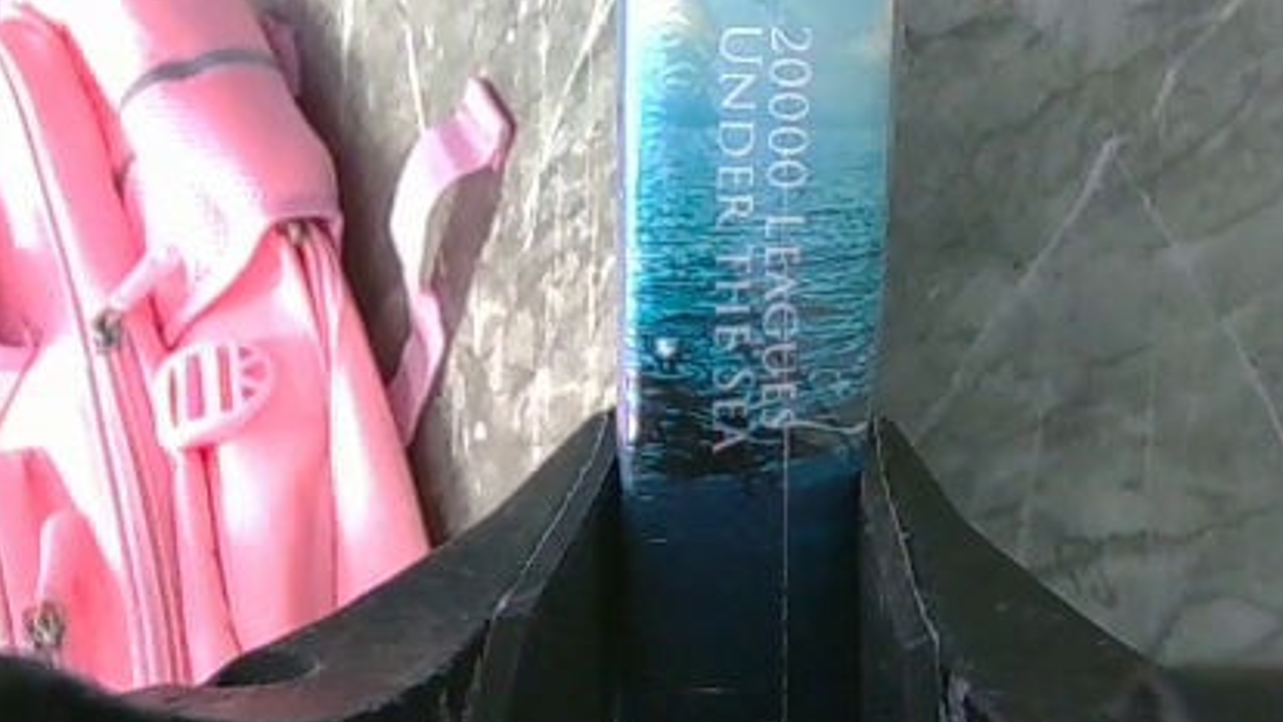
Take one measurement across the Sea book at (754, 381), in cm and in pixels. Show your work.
True span ~ 2.3 cm
Edge pixels: (621, 381), (872, 381)
Span in pixels = 872 - 621 = 251 px
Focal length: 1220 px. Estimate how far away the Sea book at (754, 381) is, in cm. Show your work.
Distance = focal length * true span / span in pixels = 1220 * 2.3 / 251 = 11.2 cm
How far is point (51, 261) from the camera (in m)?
0.410
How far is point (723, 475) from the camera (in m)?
0.117
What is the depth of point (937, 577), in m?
0.092
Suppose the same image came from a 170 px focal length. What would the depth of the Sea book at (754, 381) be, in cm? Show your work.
Distance = focal length * true span / span in pixels = 170 * 2.3 / 251 = 1.6 cm
